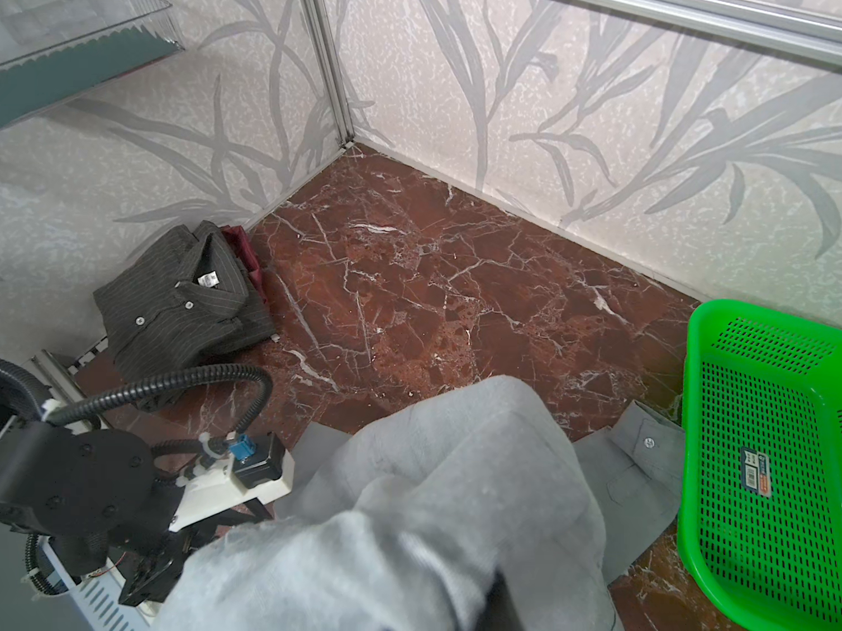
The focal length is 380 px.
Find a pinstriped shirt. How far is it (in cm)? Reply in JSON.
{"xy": [171, 320], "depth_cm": 58.6}
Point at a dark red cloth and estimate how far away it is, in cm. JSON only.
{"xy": [234, 234], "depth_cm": 72.3}
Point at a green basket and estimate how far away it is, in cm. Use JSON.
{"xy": [819, 541], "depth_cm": 47.4}
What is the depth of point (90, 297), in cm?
67.3
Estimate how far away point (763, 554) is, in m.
0.468
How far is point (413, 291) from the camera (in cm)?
69.1
